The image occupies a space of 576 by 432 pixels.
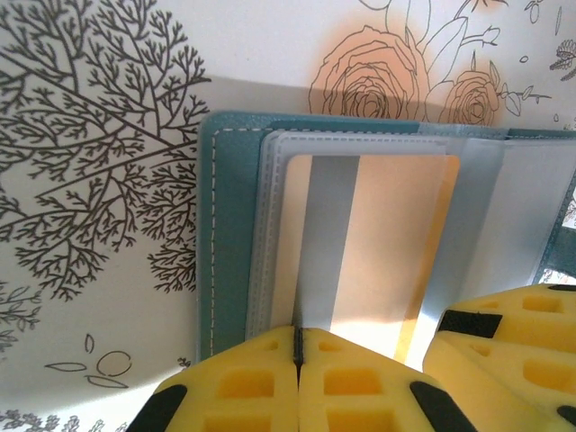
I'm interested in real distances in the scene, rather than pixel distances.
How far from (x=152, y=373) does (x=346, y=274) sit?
5.6 cm

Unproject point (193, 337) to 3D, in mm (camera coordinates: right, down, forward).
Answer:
(-25, 31, 90)

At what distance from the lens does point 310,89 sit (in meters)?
0.084

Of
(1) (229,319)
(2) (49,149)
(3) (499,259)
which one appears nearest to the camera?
(2) (49,149)

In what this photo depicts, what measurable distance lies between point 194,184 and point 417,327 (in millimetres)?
89

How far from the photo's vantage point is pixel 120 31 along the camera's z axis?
2.46 inches

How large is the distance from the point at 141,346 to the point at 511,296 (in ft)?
0.362

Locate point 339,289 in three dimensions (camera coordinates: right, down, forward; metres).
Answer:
(0.013, 0.019, 0.094)

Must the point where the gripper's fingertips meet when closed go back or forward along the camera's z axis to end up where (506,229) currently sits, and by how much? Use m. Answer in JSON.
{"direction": "forward", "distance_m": 0.024}

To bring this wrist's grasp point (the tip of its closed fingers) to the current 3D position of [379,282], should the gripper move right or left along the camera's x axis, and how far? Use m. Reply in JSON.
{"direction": "right", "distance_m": 0.023}

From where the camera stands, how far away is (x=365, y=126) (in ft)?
0.296

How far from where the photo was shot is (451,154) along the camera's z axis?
95mm

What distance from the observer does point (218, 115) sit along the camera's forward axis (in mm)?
74

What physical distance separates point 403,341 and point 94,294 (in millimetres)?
93

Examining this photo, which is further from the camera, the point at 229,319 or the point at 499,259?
the point at 499,259

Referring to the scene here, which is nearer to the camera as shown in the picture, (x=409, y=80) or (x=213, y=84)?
(x=213, y=84)

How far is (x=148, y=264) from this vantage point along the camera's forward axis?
79 millimetres

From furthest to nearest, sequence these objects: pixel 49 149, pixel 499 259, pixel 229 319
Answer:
pixel 499 259
pixel 229 319
pixel 49 149

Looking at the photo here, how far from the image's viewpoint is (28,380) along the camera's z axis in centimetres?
7.4

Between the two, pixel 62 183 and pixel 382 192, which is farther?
pixel 382 192

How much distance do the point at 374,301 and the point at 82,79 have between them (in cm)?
8.8

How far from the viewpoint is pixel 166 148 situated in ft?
0.239

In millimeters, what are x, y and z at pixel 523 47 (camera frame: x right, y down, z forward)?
(77, -56, 115)

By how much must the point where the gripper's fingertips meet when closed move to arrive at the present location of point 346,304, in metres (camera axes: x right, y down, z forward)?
(0.014, -0.010, 0.003)

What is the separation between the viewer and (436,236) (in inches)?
4.11

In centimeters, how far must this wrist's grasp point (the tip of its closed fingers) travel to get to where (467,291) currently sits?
6.6
